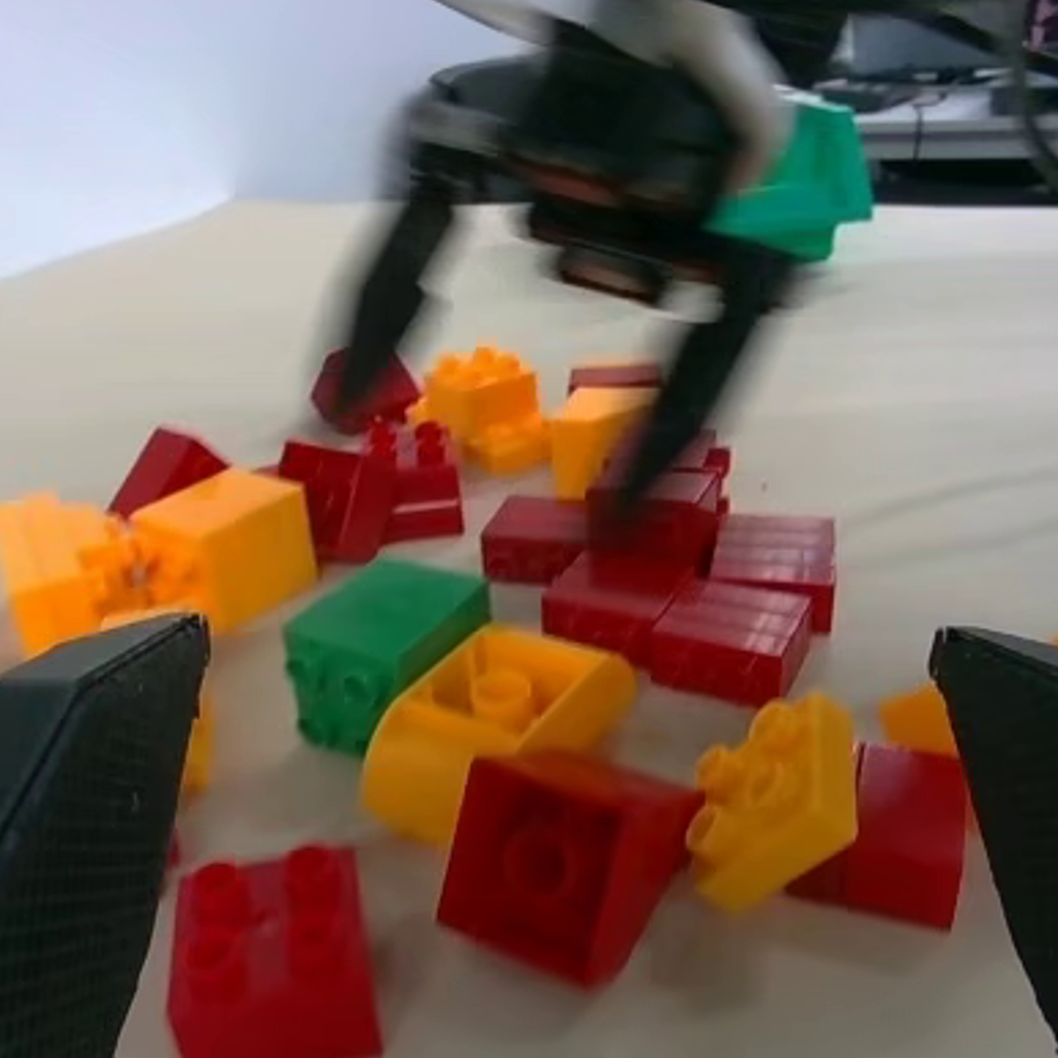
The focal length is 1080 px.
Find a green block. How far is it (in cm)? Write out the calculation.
Pixel: (397, 616)
Endpoints: (299, 716), (438, 570)
Size in pixels = √((438 - 299)² + (716 - 570)²) = 202 px
Actual size ≈ 4.9 cm
Distance = focal length × actual size / size in pixels = 1080 × 4.9 / 202 = 26.2 cm
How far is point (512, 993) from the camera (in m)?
0.18
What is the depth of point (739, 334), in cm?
24.4
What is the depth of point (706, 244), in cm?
24.5
